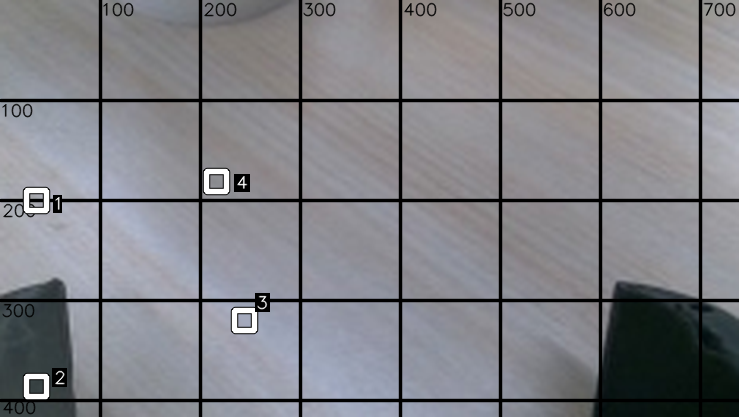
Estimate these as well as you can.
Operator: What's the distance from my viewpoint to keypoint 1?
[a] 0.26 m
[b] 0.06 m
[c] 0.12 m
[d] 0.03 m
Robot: c
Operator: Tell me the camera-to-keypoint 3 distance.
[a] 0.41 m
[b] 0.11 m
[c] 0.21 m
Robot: b
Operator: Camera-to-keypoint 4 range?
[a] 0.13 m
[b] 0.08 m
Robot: a
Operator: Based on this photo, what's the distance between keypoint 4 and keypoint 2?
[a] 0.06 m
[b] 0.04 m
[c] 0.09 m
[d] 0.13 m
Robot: a
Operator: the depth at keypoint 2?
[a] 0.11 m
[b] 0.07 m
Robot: b
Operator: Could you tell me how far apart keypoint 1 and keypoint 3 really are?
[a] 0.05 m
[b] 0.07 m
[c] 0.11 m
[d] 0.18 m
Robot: a
